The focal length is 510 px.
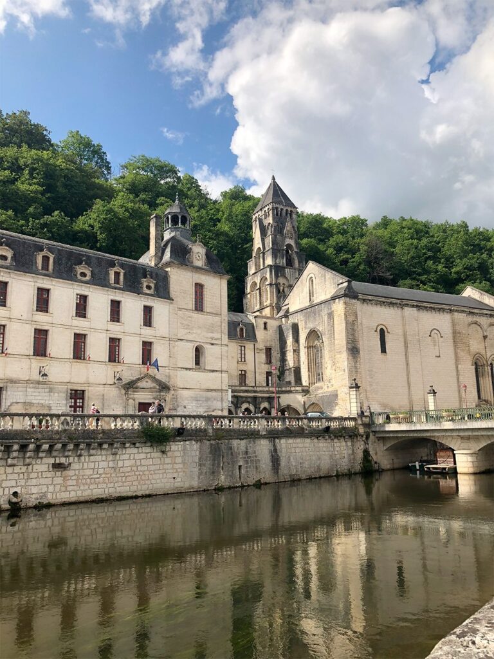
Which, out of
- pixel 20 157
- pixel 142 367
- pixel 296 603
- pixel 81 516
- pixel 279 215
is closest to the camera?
pixel 296 603

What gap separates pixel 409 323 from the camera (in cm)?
4109

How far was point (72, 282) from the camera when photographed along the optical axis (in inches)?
1104

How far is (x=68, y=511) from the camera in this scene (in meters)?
18.0

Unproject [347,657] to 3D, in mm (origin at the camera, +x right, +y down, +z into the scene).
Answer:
(1448, 4746, 7320)

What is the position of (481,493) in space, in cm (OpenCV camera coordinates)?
(1054, 739, 2273)

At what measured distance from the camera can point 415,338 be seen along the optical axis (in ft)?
135

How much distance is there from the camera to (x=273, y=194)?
60312mm

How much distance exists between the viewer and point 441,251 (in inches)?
2665

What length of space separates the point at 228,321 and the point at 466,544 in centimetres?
2964

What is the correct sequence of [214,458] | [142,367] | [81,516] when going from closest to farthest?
[81,516] → [214,458] → [142,367]

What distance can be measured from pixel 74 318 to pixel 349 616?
22.8 m

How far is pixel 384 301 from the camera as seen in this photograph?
1587 inches

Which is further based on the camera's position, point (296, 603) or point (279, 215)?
point (279, 215)

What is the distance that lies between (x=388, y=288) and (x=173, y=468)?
28431mm

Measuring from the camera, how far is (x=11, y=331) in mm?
25562

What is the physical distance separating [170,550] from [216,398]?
1961 centimetres

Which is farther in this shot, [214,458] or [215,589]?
[214,458]

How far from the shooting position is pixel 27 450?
18188 millimetres

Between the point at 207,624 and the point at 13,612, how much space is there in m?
3.56

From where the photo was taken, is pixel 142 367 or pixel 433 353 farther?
pixel 433 353

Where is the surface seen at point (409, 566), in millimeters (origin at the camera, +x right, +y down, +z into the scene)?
(3785, 5524, 11781)

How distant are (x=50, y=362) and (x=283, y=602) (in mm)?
20535
